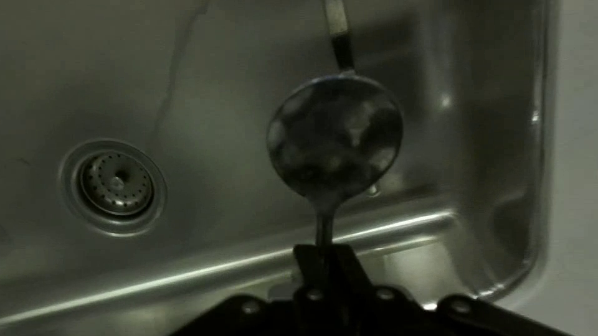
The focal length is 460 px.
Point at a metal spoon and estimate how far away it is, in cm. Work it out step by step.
Position in the image: (334, 137)
Edge pixels: (293, 190), (376, 82)
Apparent size = √((376 - 293)² + (190 - 82)²) = 136 px
True size ≈ 4.5 cm
Distance = focal length × true size / apparent size = 460 × 4.5 / 136 = 15.2 cm
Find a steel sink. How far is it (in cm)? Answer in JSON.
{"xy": [223, 186], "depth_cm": 47.3}
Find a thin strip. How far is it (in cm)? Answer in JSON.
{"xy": [336, 25], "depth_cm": 38.0}
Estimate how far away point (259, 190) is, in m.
0.47
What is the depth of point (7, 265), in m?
0.55
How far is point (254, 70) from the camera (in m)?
0.40
